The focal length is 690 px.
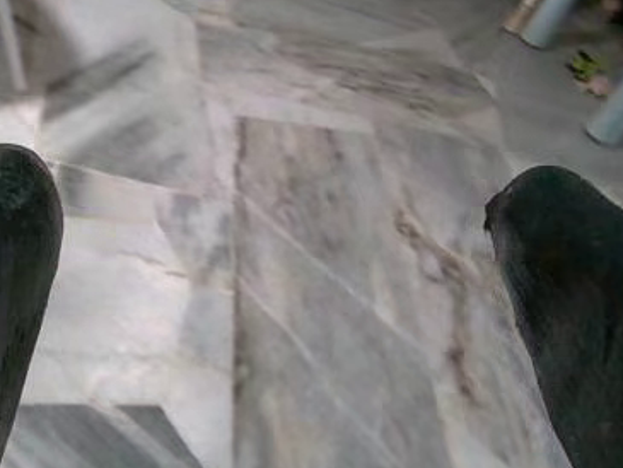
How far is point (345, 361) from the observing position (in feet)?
3.383

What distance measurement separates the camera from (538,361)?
0.313ft

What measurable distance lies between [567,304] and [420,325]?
1.058m

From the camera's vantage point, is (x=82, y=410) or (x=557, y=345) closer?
(x=557, y=345)

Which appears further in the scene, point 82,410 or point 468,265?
point 468,265

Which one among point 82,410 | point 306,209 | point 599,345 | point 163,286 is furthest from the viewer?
point 306,209

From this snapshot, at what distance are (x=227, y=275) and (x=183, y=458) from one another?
0.966ft

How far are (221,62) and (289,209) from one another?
1.420 ft

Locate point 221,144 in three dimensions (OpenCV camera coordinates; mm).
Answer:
(-168, -165, 1269)

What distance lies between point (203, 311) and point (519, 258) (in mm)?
937

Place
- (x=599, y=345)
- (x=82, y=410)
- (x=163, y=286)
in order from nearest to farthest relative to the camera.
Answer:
(x=599, y=345) → (x=82, y=410) → (x=163, y=286)

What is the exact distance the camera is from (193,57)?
143.9 centimetres

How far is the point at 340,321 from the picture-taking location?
1076 millimetres

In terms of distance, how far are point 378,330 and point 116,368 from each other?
1.310 feet

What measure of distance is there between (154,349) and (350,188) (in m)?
0.516

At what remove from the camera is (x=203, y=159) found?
122.9cm

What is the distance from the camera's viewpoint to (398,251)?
1.225m

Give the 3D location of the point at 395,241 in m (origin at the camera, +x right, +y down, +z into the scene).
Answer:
(0.141, 0.011, 1.239)

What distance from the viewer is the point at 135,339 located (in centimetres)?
94.5

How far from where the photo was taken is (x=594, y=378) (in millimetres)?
82

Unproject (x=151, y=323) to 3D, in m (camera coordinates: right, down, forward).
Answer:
(-0.225, 0.125, 0.966)

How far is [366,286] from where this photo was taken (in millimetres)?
1146

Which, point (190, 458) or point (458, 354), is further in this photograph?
point (458, 354)
